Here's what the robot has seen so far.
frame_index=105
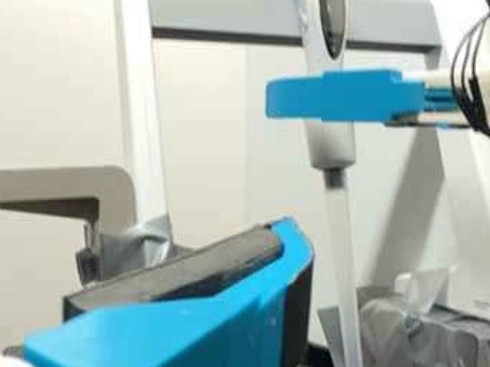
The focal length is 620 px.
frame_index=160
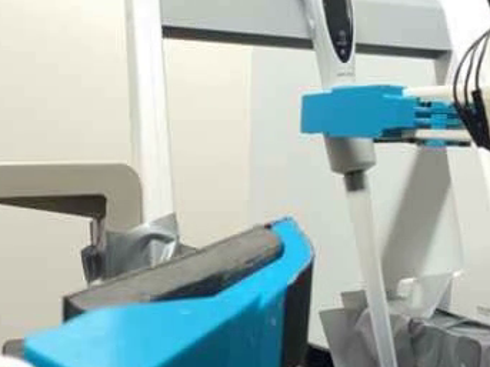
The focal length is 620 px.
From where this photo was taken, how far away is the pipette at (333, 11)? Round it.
16 inches

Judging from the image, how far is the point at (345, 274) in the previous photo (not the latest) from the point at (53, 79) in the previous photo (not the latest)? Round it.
29 inches

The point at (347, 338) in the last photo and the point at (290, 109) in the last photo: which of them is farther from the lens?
The point at (290, 109) in the last photo

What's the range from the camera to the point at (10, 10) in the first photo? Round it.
39 inches

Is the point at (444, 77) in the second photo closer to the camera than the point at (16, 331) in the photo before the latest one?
Yep

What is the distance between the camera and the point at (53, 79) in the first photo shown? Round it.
40 inches

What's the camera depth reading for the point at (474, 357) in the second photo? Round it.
18 inches

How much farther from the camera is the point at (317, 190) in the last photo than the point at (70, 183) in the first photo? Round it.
13 inches

